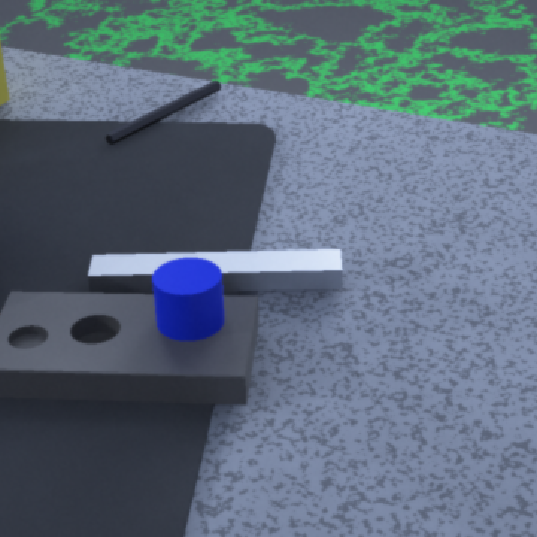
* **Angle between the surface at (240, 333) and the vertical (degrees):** 90
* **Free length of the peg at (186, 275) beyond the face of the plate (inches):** 0.8
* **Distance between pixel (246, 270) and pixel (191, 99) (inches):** 7.4
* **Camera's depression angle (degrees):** 32
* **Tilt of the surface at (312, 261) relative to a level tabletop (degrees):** 0
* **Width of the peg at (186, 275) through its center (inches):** 1.0
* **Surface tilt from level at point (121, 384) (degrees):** 90
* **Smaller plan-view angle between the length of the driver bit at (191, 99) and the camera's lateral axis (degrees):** 50
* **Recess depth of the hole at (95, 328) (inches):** 0.3
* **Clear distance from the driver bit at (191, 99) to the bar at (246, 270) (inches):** 4.9
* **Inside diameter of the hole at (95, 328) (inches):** 0.8
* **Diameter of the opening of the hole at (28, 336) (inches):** 0.6
